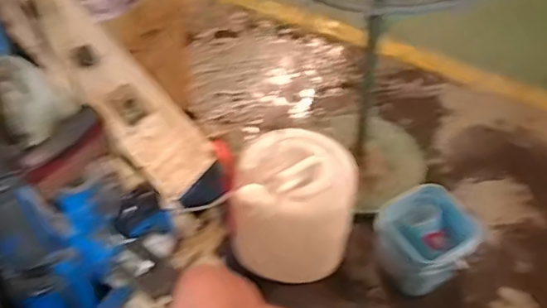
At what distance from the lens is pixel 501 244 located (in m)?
1.660

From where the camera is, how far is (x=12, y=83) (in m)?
0.766

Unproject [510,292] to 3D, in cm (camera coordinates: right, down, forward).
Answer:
(63.7, 37.2, 150.6)

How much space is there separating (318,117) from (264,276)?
0.697 meters

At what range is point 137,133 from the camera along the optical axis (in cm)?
91.1

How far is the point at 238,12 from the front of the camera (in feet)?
7.258

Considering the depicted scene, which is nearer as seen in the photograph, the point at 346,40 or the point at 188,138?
the point at 188,138

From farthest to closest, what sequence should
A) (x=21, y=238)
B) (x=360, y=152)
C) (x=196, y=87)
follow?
(x=196, y=87) > (x=360, y=152) > (x=21, y=238)

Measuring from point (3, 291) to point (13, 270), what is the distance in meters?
0.049

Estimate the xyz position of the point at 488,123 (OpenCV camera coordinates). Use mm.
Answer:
(777, -109, 2028)

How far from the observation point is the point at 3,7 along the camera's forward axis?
812mm

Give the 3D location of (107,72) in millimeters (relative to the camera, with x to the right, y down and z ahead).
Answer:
(-271, -133, 916)

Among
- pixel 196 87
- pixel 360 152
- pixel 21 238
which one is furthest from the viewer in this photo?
pixel 196 87

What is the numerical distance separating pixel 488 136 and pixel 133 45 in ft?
4.343

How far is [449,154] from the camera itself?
2063 mm

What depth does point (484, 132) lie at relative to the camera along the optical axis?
200.5 centimetres

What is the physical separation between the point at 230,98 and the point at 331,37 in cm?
61.1

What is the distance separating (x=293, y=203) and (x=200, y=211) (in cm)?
46.3

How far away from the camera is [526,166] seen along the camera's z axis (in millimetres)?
1910

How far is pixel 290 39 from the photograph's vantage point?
2.219 metres

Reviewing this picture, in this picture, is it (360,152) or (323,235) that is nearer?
(323,235)

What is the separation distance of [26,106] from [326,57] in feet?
5.008
